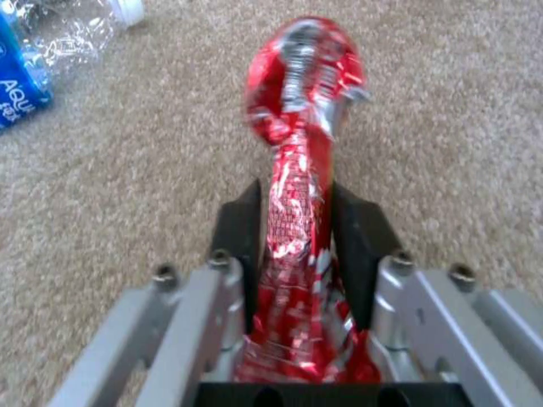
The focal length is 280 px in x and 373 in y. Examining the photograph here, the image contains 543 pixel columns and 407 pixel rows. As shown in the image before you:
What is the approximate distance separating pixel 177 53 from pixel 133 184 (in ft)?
0.315

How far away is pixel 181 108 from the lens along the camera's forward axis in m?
0.186

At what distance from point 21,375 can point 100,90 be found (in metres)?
0.152

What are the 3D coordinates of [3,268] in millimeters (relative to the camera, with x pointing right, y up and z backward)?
(-150, -27, -151)

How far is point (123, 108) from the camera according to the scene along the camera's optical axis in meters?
0.195

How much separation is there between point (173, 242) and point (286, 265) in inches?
2.78

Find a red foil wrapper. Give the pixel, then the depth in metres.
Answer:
[297, 170], 0.108 metres

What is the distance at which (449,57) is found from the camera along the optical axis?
0.561 feet

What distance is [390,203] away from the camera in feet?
0.441

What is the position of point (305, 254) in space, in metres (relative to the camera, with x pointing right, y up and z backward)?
(0.012, -0.014, -0.101)

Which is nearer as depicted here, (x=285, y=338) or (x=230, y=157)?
(x=285, y=338)

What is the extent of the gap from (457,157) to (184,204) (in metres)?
0.146

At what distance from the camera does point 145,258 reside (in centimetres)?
14.0

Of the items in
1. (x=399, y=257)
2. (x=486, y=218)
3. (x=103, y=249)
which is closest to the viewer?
(x=399, y=257)

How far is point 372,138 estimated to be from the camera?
15.2 cm

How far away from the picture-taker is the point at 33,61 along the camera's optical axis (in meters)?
0.194

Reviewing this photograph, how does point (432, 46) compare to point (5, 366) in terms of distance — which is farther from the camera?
point (432, 46)

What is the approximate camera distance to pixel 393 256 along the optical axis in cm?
7.8
